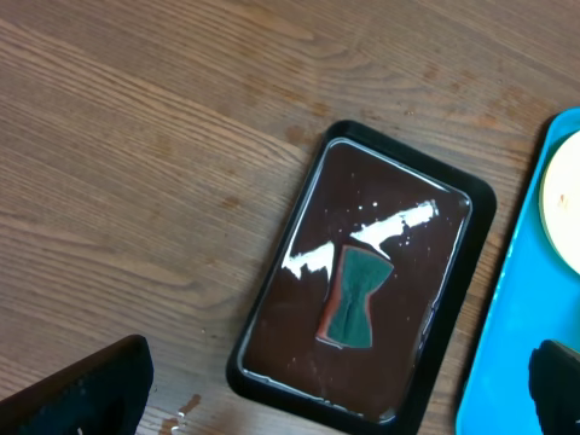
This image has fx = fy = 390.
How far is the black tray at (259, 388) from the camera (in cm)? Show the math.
Physical size ≈ 19.1 cm
Edges: (277, 251), (456, 318)
Size in the image = √((456 - 277)² + (318 - 251)²) = 191 px
Depth = focal length · physical size / size in the image = 390 · 19.1 / 191 = 39.0 cm
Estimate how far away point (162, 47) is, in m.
0.391
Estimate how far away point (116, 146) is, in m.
0.375
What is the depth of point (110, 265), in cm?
36.4
